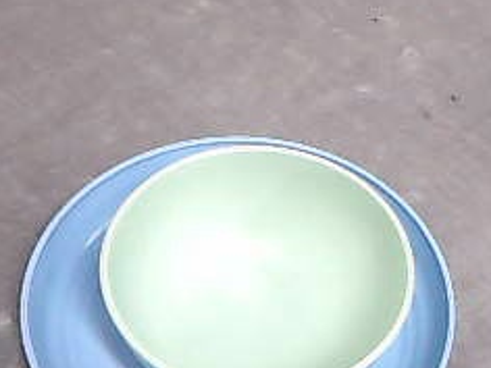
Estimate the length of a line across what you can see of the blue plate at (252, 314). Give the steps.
Real size ≈ 20.1 cm
Opposite edges: (21, 314), (454, 314)
Apparent size = 454 − 21 = 433 px
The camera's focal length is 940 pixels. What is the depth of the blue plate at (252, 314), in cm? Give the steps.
Depth = focal length × real size / apparent size = 940 × 20.1 / 433 = 43.6 cm
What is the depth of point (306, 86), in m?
0.56
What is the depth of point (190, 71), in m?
0.56
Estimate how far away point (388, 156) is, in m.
0.54
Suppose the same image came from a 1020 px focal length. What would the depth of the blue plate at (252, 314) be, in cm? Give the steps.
Depth = focal length × real size / apparent size = 1020 × 20.1 / 433 = 47.3 cm
